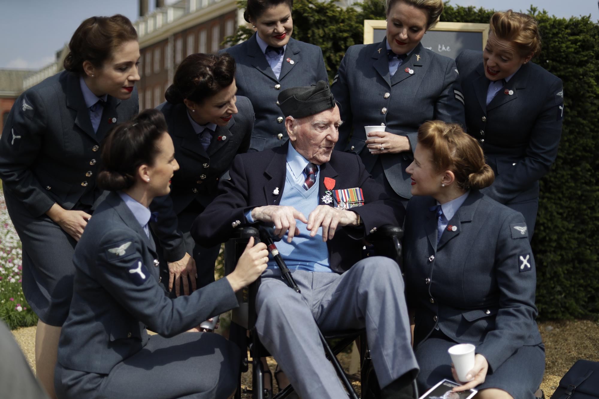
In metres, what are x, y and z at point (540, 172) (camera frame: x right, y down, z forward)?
(1.43, -0.16, 3.78)

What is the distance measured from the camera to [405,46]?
3.75m

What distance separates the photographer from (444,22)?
5230 millimetres

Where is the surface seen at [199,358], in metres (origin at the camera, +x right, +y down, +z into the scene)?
(-0.43, 0.68, 2.73)

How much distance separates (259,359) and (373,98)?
174 centimetres

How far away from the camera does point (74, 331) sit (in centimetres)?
257

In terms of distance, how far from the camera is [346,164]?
3.55 m

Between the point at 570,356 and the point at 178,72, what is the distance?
380cm

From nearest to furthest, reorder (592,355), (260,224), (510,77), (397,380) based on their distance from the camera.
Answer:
1. (397,380)
2. (260,224)
3. (510,77)
4. (592,355)

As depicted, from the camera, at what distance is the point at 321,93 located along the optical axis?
3363 mm

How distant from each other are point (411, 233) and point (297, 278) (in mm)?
615

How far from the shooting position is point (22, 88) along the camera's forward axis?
253 ft

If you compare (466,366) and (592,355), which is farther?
(592,355)

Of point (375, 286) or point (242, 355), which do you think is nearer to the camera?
point (375, 286)

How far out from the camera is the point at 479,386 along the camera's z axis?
106 inches

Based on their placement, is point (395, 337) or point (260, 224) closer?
point (395, 337)

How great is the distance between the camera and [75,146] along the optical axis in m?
3.16

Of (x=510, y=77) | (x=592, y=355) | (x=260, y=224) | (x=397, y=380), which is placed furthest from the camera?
(x=592, y=355)

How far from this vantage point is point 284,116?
13.0 feet

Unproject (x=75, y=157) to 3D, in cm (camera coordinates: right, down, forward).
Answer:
(-112, -21, 319)

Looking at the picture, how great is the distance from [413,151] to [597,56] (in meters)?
2.58

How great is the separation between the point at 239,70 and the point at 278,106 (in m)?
0.46

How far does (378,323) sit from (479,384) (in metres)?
0.51
